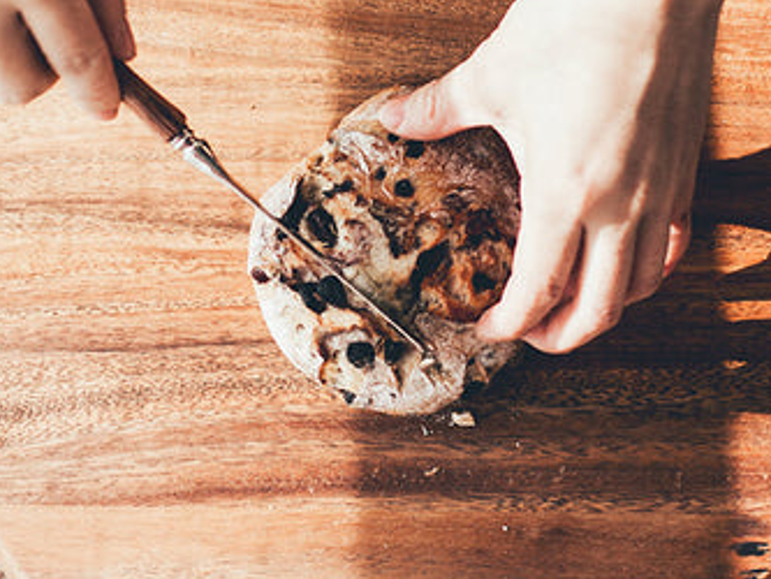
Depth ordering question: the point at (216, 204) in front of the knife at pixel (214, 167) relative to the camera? no
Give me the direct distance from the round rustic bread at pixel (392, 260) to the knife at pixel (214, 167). I'd say 8.7cm.
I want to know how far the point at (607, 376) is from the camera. 60.0cm.
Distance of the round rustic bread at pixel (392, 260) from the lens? 56.8cm.
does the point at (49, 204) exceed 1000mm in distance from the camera no
